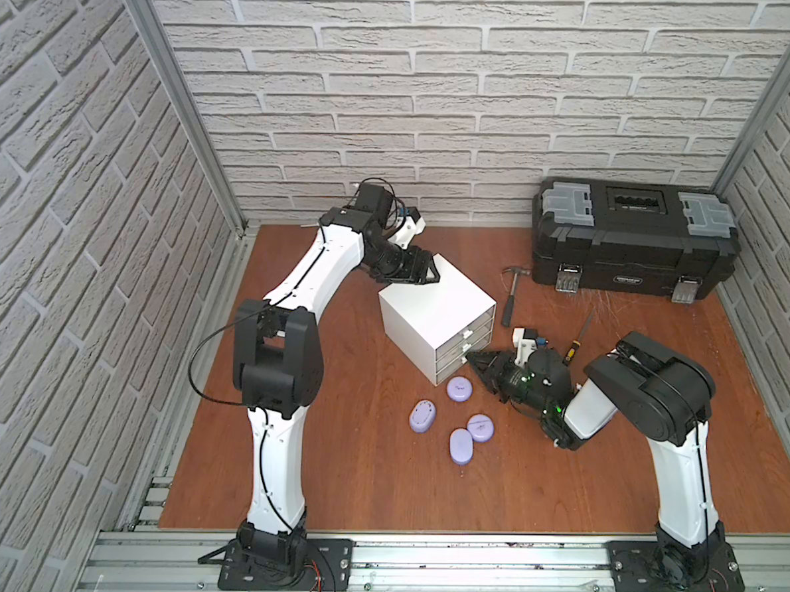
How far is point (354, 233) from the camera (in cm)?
69.2
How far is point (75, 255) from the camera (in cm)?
70.7
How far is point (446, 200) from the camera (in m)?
1.210
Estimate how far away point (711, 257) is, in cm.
97.0
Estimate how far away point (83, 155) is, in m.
0.719
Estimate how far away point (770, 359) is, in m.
0.991
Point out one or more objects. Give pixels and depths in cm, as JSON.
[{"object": "white drawer cabinet", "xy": [440, 324], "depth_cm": 87.1}, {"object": "aluminium frame rail", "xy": [387, 565], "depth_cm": 76.6}, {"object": "black plastic toolbox", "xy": [676, 242], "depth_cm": 96.6}, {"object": "steel claw hammer", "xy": [514, 272], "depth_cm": 112.0}]
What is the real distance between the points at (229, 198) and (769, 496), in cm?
126.9
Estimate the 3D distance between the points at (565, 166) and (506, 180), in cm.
14.1
